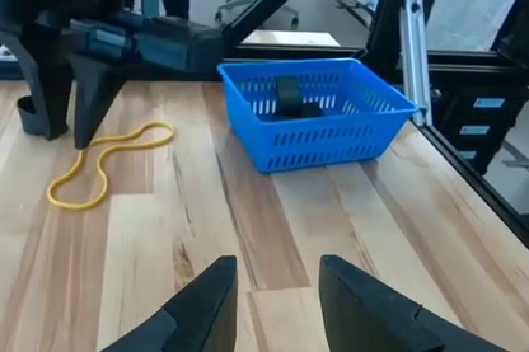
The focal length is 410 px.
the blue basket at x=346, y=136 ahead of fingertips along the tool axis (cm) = 25.5
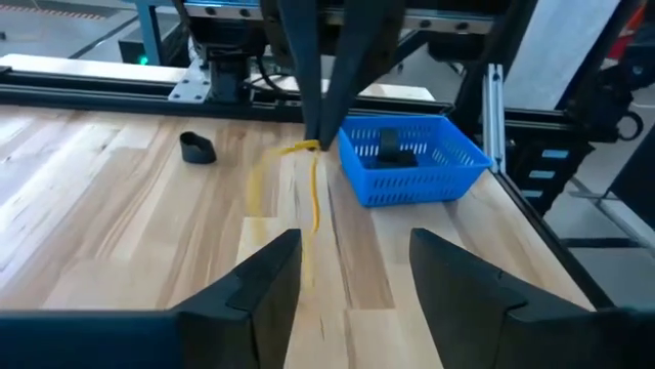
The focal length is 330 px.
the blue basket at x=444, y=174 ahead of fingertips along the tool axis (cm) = 23.7
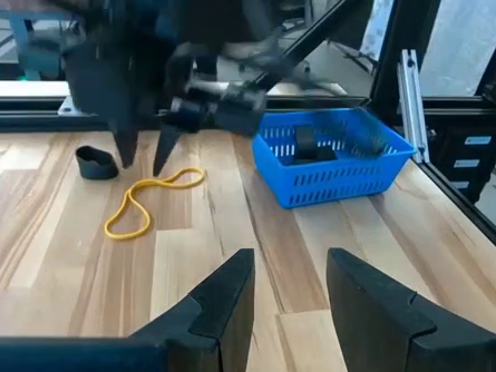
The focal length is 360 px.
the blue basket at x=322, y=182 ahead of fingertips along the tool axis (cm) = 24.0
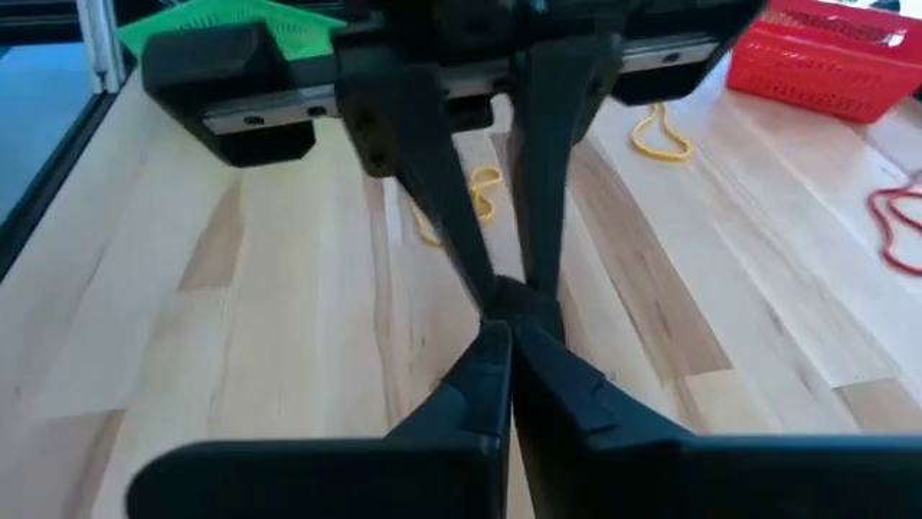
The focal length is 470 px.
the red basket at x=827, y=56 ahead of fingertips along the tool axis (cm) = 31.7
